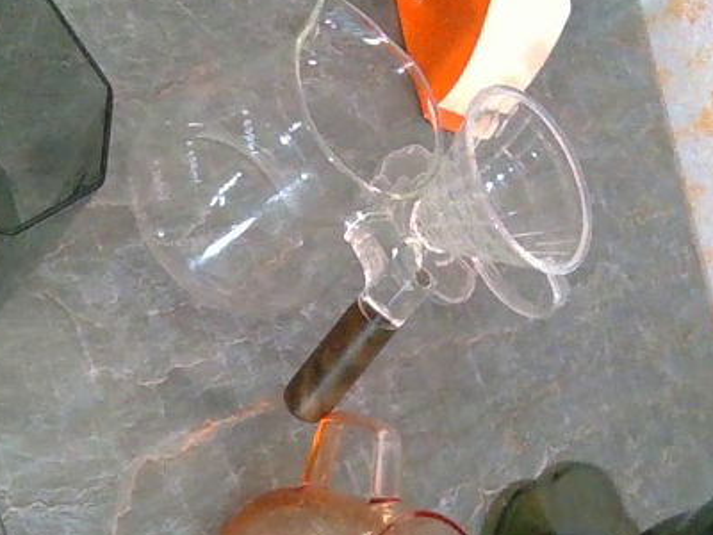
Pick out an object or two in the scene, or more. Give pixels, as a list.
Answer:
- clear glass server (236, 207)

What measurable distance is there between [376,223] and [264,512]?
0.136m

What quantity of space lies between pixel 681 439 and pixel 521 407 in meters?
0.215

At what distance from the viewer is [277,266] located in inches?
14.02

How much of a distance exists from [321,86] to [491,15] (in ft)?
0.345

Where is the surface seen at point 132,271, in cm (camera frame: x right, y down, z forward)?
(-9.9, 0.2, 30.2)

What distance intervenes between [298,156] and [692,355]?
52.2cm

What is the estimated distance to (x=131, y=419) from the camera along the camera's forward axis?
0.279 meters

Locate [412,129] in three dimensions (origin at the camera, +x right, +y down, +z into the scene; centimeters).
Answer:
(3.5, -8.9, 47.3)

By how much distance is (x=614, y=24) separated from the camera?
76.2 cm

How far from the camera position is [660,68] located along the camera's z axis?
2.799ft

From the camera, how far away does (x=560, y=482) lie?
21.4cm

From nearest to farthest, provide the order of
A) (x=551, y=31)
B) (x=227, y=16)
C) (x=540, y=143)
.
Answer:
(x=227, y=16)
(x=540, y=143)
(x=551, y=31)

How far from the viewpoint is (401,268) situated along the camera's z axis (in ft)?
0.868

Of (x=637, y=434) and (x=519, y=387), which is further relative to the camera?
(x=637, y=434)

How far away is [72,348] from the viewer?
10.69 inches

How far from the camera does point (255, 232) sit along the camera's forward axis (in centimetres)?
35.4

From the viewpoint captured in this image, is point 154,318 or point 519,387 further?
point 519,387
